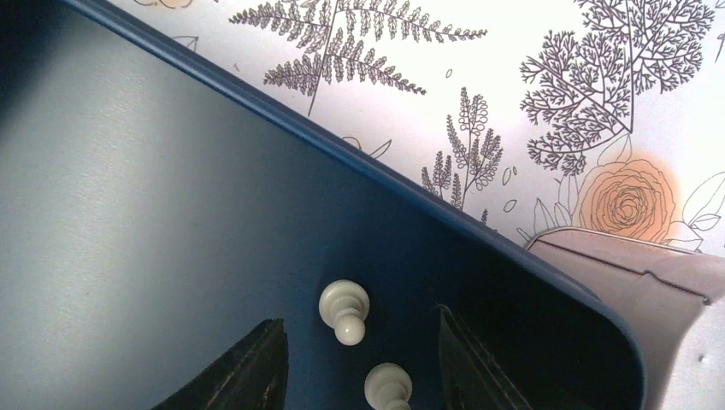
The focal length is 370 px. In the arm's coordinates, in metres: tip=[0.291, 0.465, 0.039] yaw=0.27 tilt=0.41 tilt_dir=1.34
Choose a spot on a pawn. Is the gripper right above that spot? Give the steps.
Pawn: pixel (344, 309)
Where the gripper would land: (369, 333)
Offset right in the picture ≈ -0.006 m
Offset up in the picture ≈ 0.004 m
Picture right, in the arm's axes = (cos(yaw), sin(yaw)) = (cos(0.27), sin(0.27)) = (0.964, 0.267)
Picture up, in the arm's axes = (-sin(yaw), cos(yaw)) = (-0.267, 0.964)
Move = offset right × picture right + offset up × picture up = -0.006 × (0.964, 0.267) + 0.004 × (-0.267, 0.964) = (-0.007, 0.002) m
New position = tip + move = (0.291, 0.465) + (-0.007, 0.002) = (0.284, 0.467) m
Distance to move = √((-0.007)² + 0.002²) = 0.007 m
Lined up (within 0.02 m)? 0.007 < 0.02, so yes
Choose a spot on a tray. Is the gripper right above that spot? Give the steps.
Tray: pixel (170, 171)
Where the gripper would land: (369, 333)
Offset right in the picture ≈ -0.055 m
Offset up in the picture ≈ 0.044 m
Picture right, in the arm's axes = (cos(yaw), sin(yaw)) = (cos(0.27), sin(0.27)) = (0.964, 0.267)
Picture up, in the arm's axes = (-sin(yaw), cos(yaw)) = (-0.267, 0.964)
Move = offset right × picture right + offset up × picture up = -0.055 × (0.964, 0.267) + 0.044 × (-0.267, 0.964) = (-0.065, 0.028) m
New position = tip + move = (0.291, 0.465) + (-0.065, 0.028) = (0.226, 0.493) m
Distance to move = √((-0.065)² + 0.028²) = 0.071 m
Lined up (within 0.02 m)? 0.071 ≥ 0.02, so no
